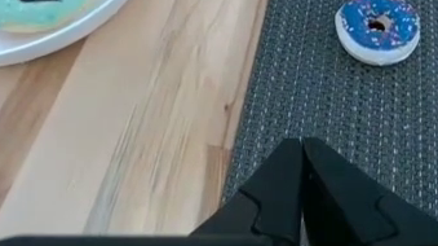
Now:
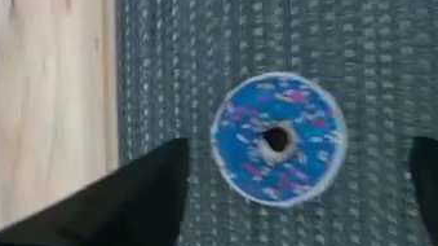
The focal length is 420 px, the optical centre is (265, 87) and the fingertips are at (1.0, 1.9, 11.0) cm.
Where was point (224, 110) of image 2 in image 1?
out of view
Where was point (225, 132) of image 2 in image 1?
[350, 7]
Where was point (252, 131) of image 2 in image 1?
[367, 10]
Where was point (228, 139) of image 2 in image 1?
[351, 10]
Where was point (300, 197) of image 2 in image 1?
[393, 50]
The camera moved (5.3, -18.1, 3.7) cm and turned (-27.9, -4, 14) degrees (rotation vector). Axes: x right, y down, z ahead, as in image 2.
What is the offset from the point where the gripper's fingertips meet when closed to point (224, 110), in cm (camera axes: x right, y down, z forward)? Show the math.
In image 1: out of view, so can't triangulate
Estimated depth ≈ 15.7 cm
Right of the camera = (x − centre x) × depth ÷ focal length = (224 − 265) × 15.7 ÷ 420 = -1.5 cm
Down from the camera = (y − centre y) × depth ÷ focal length = (110 − 87) × 15.7 ÷ 420 = 0.9 cm
Offset = (right, down, depth) − fingertips = (-1.5, 0.9, 15.7) − (1.0, 1.9, 11.0) = (-2.5, -1.0, 4.7) cm
Between the fingers? no
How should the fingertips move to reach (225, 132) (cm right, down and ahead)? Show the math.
In image 1: (350, 7)
Lens distortion: small
Corrected for the turn = (350, 7) rotated by (27.9, 4, -14) degrees = (351, -283)
Shift in y = -283 − 132 = -415 px
Pixels from centre = -283 − 87 = -370 px
Depth = (focal length × move down − pixels from centre × move ahead) ÷ shift = (420 × (-18.1) − (-370) × 3.7) ÷ (-415) = (-7602 − (-1369)) ÷ (-415) = -6233 ÷ (-415) = 15.0 cm
Right of the camera = (x − centre x) × depth ÷ focal length = (225 − 265) × 15.0 ÷ 420 = -1.4 cm
Down from the camera = (y − centre y) × depth ÷ focal length = (132 − 87) × 15.0 ÷ 420 = 1.6 cm
Offset = (right, down, depth) − fingertips = (-1.4, 1.6, 15.0) − (1.0, 1.9, 11.0) = (-2.4, -0.3, 4.0) cm
Between the fingers? no
